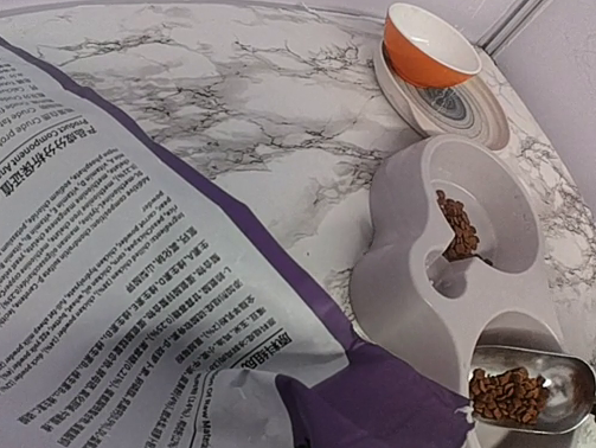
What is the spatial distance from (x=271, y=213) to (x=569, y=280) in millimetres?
348

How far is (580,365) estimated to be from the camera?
0.706 ft

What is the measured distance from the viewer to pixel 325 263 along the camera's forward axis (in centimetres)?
27.0

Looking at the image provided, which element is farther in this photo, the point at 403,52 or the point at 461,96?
the point at 461,96

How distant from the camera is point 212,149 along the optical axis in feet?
0.926

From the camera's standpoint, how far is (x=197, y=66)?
0.319 m

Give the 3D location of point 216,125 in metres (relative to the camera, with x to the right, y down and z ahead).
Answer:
(-0.062, -0.075, 0.294)

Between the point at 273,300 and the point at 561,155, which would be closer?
the point at 273,300

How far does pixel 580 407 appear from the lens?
206mm

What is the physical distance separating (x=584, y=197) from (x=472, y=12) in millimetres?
356

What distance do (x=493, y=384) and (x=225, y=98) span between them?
293 mm

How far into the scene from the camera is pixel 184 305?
0.382ft

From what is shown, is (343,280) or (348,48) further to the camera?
(348,48)

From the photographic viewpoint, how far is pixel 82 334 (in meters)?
0.103

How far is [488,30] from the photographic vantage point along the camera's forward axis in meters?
0.615

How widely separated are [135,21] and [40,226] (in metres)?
0.302

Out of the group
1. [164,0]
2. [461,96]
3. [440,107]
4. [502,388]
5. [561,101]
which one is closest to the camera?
[502,388]

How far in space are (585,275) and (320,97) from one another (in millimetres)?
378

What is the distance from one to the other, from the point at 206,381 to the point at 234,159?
197 mm

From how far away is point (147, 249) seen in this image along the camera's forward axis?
11.4 cm

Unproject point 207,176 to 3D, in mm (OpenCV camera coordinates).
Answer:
(-62, -33, 270)

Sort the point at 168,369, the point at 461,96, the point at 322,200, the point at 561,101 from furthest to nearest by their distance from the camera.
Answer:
the point at 561,101
the point at 461,96
the point at 322,200
the point at 168,369

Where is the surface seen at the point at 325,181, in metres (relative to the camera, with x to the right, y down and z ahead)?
(0.021, -0.032, 0.306)
